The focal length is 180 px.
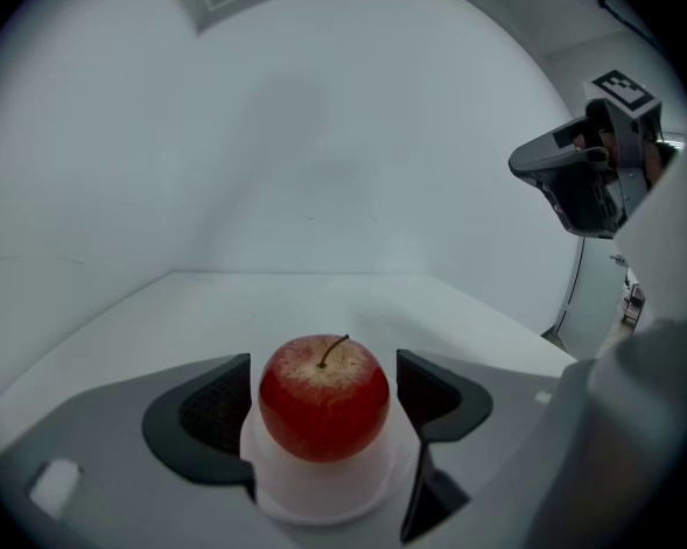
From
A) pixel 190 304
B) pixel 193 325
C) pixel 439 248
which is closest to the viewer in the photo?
pixel 193 325

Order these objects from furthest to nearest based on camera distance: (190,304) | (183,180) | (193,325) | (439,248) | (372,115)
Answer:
(439,248) → (372,115) → (183,180) → (190,304) → (193,325)

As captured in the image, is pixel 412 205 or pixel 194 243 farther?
pixel 412 205

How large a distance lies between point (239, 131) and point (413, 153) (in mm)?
491

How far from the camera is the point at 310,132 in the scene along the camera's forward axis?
378 millimetres

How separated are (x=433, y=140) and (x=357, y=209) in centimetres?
34.9

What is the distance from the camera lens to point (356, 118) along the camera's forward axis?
1.270 ft

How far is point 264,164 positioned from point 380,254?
409mm

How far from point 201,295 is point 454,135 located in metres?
0.85

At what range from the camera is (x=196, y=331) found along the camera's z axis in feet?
0.65

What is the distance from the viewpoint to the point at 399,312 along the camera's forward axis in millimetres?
325

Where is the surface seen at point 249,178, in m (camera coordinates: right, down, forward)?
(-0.240, -0.247, 0.382)

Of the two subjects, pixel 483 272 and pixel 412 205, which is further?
pixel 483 272

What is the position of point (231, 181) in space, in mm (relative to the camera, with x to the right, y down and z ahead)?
(-287, -242, 372)

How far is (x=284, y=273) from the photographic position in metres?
0.47

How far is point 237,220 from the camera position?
407mm

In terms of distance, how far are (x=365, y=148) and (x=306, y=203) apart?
22.6 cm

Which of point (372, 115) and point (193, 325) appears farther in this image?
point (372, 115)

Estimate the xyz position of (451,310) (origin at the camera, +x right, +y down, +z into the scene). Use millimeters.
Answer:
(230, 77, 339)

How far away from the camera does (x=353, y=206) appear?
46.4cm

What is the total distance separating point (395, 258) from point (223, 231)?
1.660ft

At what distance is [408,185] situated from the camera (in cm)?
47.7

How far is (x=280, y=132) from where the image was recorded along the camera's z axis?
0.36m
